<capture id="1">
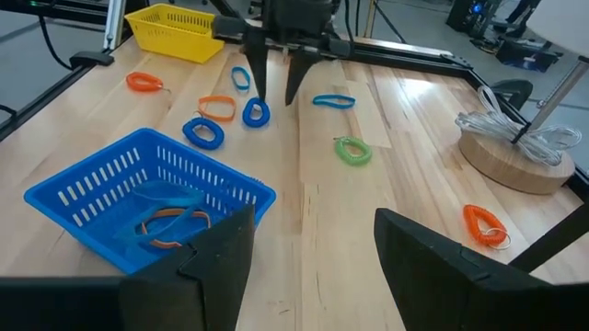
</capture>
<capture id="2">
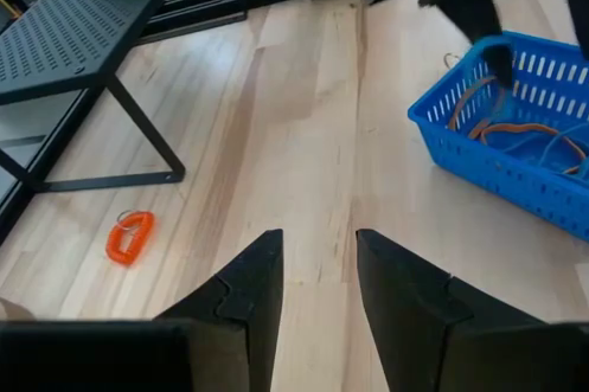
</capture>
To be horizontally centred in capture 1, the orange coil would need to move left.
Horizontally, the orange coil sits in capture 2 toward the left.
